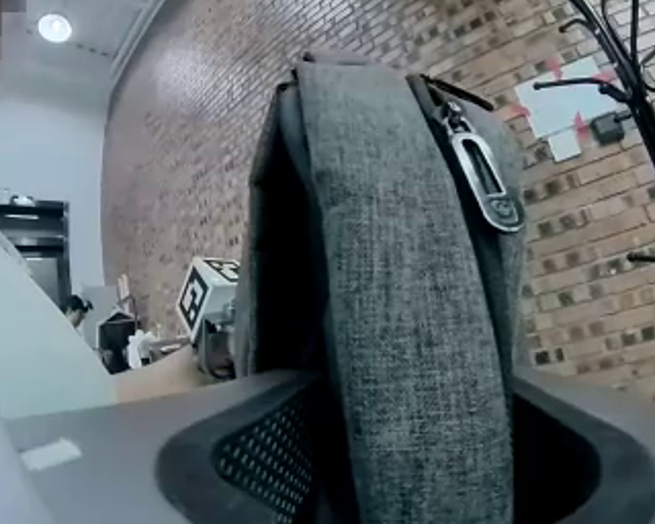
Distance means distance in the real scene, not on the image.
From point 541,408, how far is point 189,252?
2670 mm

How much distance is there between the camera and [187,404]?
0.262 ft

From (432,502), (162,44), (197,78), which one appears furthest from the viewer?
(162,44)

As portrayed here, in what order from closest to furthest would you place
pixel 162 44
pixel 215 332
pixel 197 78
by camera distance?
pixel 215 332, pixel 197 78, pixel 162 44

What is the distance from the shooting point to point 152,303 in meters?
3.199

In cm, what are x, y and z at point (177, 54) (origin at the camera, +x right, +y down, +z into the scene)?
(-169.7, -207.1, 281.9)

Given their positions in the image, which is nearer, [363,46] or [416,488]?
[416,488]

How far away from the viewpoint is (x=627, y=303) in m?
0.666

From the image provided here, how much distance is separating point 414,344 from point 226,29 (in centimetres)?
291.6

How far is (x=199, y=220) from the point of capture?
7.647ft

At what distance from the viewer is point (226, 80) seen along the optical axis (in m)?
2.080

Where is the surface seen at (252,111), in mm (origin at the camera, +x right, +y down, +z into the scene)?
(-502, -918, 1841)

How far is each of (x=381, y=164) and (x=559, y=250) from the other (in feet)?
3.308

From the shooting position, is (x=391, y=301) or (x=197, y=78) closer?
(x=391, y=301)

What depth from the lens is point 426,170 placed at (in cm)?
8.4

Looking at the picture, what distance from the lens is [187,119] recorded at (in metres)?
2.509

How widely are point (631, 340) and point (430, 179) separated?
1.098 m

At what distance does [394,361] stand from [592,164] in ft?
3.446

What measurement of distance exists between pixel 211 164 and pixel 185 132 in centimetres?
66.2

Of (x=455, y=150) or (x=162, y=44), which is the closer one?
(x=455, y=150)

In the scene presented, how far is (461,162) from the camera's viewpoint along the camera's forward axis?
8.3 cm

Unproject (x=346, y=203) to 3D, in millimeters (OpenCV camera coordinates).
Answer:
(5, -15, 82)

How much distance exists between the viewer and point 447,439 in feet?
0.230
